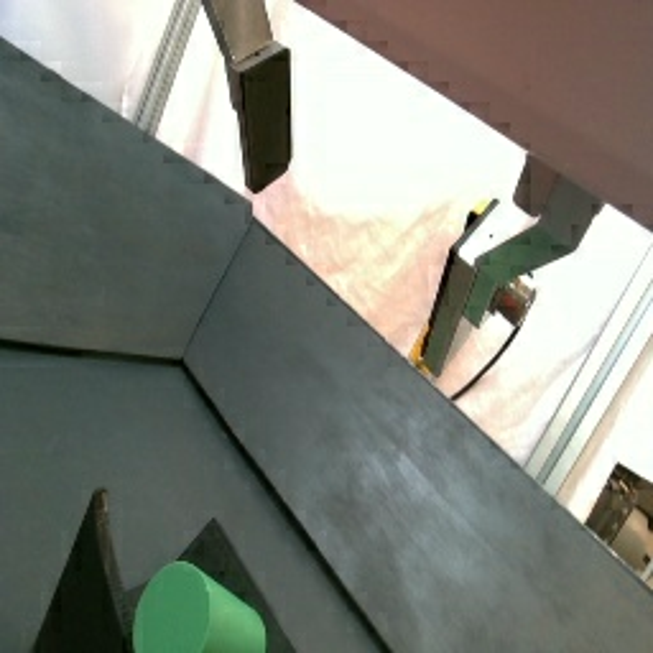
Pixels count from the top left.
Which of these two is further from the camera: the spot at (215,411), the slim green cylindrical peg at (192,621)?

My answer is the spot at (215,411).

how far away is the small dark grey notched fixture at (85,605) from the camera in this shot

About 0.181 m.

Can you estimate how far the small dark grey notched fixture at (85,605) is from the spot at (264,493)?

The distance is about 0.234 m.

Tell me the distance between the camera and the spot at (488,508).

0.396 m from the camera.

